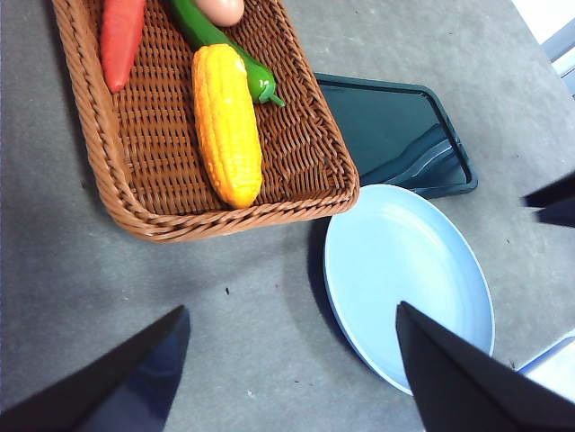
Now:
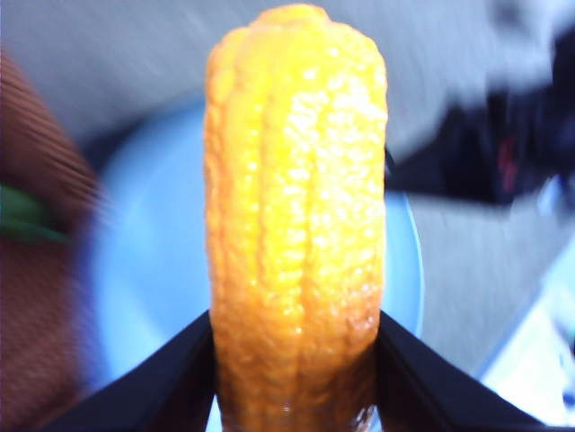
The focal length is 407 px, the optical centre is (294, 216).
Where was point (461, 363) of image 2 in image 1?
[511, 345]
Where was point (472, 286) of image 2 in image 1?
[524, 295]
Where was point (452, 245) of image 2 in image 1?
[511, 259]
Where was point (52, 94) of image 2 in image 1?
hidden
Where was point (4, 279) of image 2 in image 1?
hidden
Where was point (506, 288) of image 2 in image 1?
[550, 310]
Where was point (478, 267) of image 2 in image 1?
[530, 285]
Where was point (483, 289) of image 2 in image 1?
[532, 302]
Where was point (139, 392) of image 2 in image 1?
on the gripper
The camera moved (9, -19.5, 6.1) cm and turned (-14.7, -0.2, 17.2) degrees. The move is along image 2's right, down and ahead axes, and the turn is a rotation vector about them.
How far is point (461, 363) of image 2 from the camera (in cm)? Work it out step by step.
Match in image 1: (511, 345)
Lens distortion: small
Corrected for the turn = (511, 345) rotated by (14.7, 0.2, -17.2) degrees = (520, 171)
Disparity in y = 171 - 363 = -192 px
Pixels from centre = 171 - 216 = -45 px
Depth = (focal length × move down - pixels from centre × move ahead) / disparity = (407 × (-19.5) - (-45) × 6.1) / (-192) = (-7936.5 - (-274.5)) / (-192) = -7662 / (-192) = 39.9 cm
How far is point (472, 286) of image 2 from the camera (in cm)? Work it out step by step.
Match in image 1: (524, 295)
Lens distortion: small
Corrected for the turn = (524, 295) rotated by (14.7, 0.2, -17.2) degrees = (525, 119)
Disparity in y = 119 - 286 = -167 px
Pixels from centre = 119 - 216 = -97 px
Depth = (focal length × move down - pixels from centre × move ahead) / disparity = (407 × (-19.5) - (-97) × 6.1) / (-167) = (-7936.5 - (-591.7)) / (-167) = -7344.8 / (-167) = 44.0 cm
